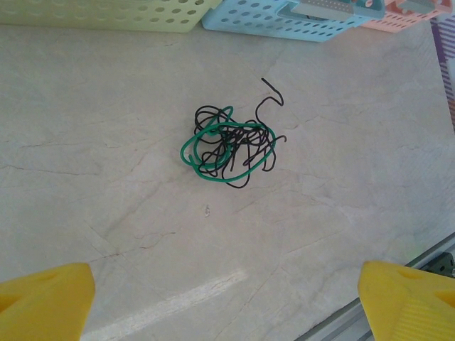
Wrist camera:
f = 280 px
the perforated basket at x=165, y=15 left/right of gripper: Left.
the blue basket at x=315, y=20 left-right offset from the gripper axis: 10.0 centimeters right.
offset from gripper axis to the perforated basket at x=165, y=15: 5.0 centimeters left, 8.8 centimeters up.
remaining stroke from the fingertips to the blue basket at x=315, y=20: 27.6 centimeters.
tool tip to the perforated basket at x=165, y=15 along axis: 20.4 centimeters.
